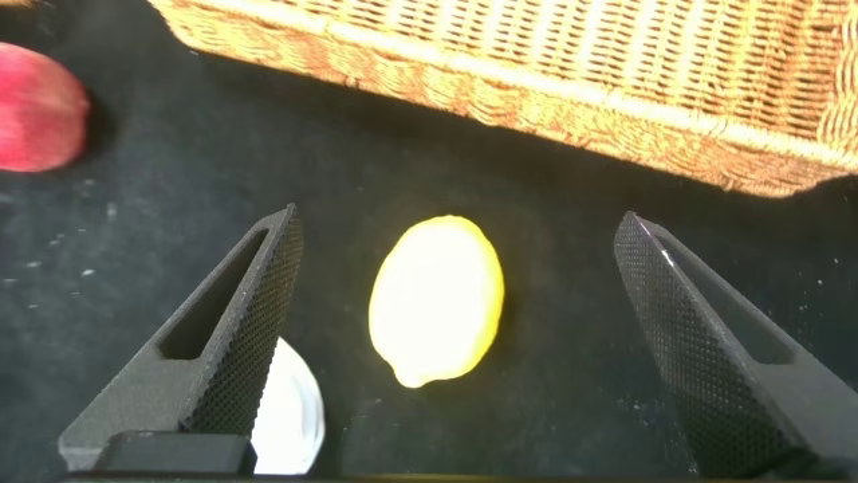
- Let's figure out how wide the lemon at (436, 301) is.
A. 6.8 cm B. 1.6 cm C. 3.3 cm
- A. 6.8 cm
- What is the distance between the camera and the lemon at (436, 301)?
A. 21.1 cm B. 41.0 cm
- A. 21.1 cm
